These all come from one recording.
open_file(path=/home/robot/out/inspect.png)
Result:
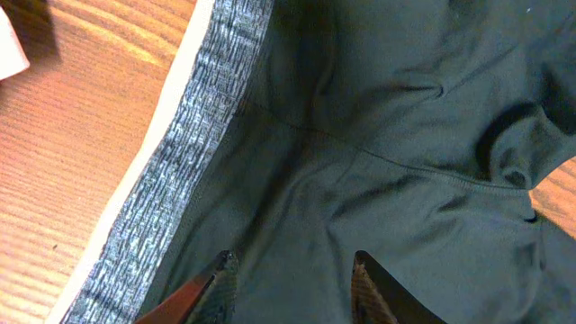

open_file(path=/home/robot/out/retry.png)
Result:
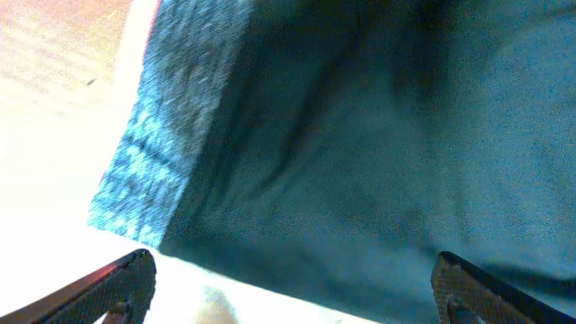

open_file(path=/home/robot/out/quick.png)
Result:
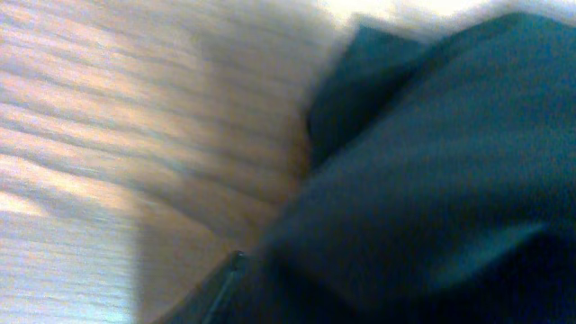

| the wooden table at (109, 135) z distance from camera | 12 cm |
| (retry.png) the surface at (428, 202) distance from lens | 17 cm |
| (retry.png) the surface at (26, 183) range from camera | 15 cm |
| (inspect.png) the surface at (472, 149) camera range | 23 cm |
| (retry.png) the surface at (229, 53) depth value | 14 cm |
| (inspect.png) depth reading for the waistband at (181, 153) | 20 cm |
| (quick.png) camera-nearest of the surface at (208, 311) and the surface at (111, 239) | The surface at (208, 311) |
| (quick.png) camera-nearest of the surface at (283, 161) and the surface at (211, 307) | The surface at (211, 307) |
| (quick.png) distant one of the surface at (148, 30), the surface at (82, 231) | The surface at (148, 30) |
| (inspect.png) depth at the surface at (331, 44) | 21 cm |
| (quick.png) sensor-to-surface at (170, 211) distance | 12 cm |
